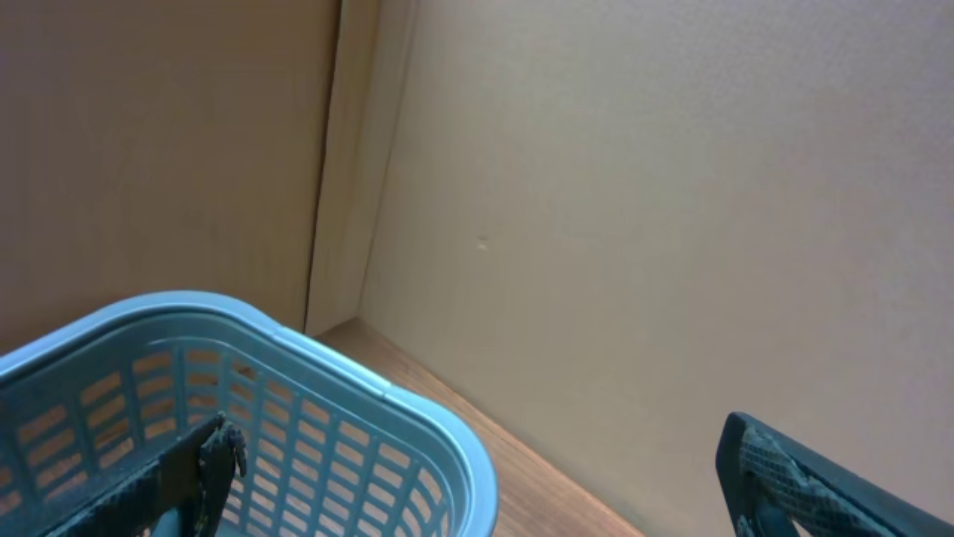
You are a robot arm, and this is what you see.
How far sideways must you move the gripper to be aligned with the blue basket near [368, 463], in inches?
Around 3 in to the left.

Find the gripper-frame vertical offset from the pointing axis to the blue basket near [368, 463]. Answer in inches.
You'd move 9 in down.

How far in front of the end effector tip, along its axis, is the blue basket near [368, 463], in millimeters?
Looks like 194 mm.

